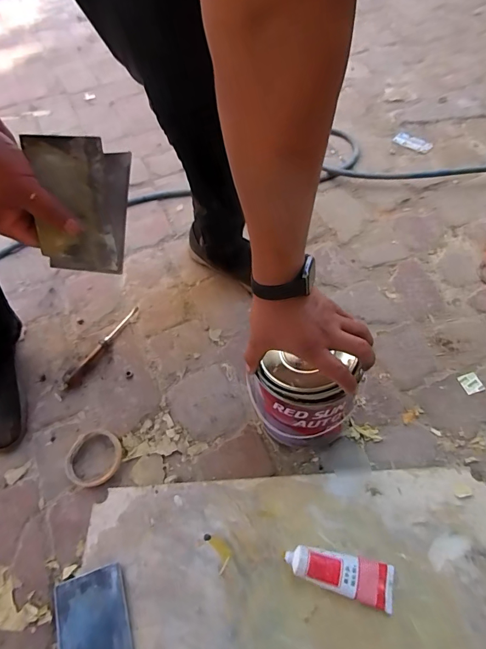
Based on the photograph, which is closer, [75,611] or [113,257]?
[113,257]

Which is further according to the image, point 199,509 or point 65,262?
point 199,509

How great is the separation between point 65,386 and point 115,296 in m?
0.214

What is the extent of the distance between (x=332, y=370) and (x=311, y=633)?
1.098ft

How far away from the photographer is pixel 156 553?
54.5 centimetres

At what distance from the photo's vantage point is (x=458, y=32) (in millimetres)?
1308

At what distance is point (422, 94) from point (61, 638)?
1528mm

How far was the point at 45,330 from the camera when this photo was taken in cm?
78.2

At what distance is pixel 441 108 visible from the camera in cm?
116.3

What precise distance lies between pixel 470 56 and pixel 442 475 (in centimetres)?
137.7

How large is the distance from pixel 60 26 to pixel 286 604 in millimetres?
2203

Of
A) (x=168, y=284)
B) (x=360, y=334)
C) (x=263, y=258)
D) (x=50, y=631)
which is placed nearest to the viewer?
(x=263, y=258)

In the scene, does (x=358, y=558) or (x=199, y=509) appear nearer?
(x=358, y=558)

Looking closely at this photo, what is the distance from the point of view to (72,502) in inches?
23.85

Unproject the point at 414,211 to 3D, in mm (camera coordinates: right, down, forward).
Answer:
(415, -274, 930)

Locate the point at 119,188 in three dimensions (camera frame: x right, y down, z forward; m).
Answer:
(-0.132, -0.146, 0.413)

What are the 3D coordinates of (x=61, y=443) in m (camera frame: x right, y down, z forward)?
(-0.309, 0.204, 0.656)

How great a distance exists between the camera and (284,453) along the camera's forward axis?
0.628 metres

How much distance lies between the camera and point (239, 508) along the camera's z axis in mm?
567

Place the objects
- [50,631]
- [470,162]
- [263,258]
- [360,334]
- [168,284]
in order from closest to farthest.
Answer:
[263,258] → [360,334] → [50,631] → [168,284] → [470,162]

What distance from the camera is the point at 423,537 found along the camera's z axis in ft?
1.749

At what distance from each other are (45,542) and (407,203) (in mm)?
1006

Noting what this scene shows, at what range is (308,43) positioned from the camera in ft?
0.799
